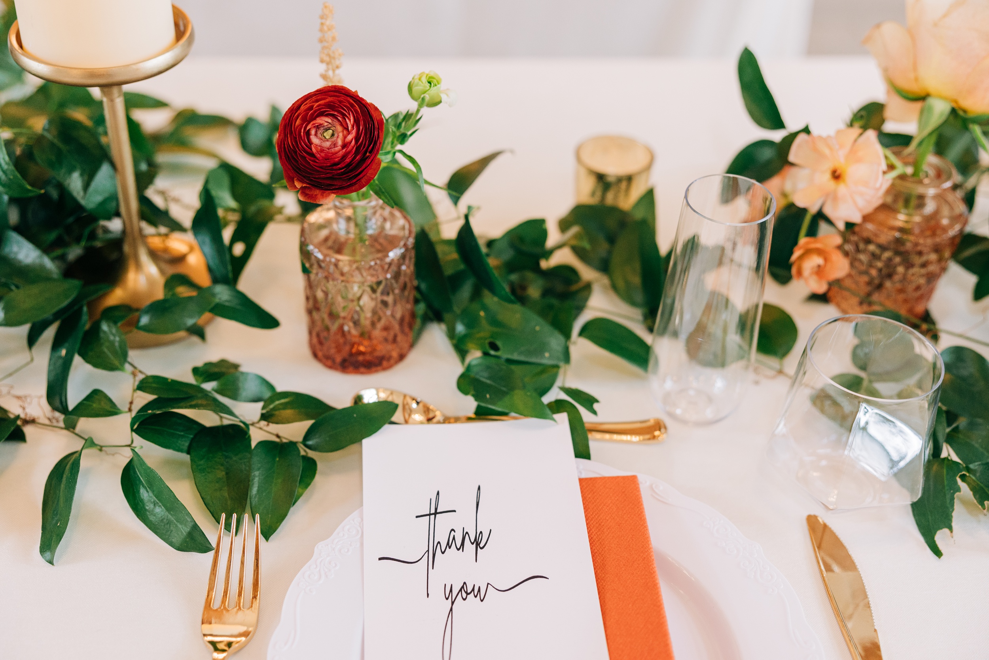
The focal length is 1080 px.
**Question:** Whats the length of the gold candlestick holder at <137, 248>
**Answer:** About 16.5 centimetres.

**Question:** Longest side of the second pink glass vase at <359, 285> — how long?
**Answer:** About 9.9 centimetres.

**Question:** How long is the gold serving utensil at <436, 417>, measured along its longest visible side?
**Answer:** About 17.8 centimetres.

**Question:** Could you tell me the width of the green leaf at <509, 332>?
**Answer:** About 3.1 centimetres.

